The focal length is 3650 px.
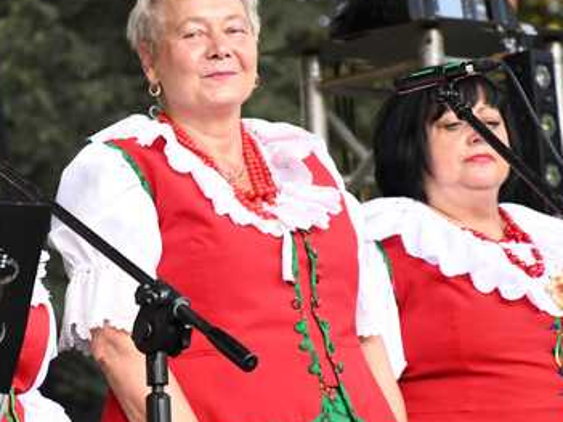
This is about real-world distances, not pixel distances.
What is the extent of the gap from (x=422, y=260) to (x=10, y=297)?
7.58 feet

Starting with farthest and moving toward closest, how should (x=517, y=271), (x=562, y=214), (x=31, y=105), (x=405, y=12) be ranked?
(x=31, y=105)
(x=405, y=12)
(x=517, y=271)
(x=562, y=214)

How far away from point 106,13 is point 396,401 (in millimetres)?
14754

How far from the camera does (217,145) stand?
23.1 feet

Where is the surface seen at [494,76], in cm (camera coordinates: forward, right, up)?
(1017, 59, 38)

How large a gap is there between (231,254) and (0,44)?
14548 mm

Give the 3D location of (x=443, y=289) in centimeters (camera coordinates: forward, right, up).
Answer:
(760, 34, -16)

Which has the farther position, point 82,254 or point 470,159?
point 470,159

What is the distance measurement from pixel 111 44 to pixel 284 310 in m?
14.9

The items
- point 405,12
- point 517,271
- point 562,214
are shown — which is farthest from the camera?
point 405,12

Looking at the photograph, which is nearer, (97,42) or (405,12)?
(405,12)

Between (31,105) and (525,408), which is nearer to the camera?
(525,408)

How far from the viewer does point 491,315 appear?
24.9 ft

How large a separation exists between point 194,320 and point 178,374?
1067 mm

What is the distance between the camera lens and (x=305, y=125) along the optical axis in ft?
38.2

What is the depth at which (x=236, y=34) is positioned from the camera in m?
7.02

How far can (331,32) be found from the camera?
10.5 m

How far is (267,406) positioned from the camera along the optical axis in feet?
21.2

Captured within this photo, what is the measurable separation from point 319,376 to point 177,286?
30 cm

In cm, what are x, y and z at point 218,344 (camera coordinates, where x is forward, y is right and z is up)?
(548, -9, -20)

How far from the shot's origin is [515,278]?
25.2 feet

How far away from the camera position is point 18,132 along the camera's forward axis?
809 inches

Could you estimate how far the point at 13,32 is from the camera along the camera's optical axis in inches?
827
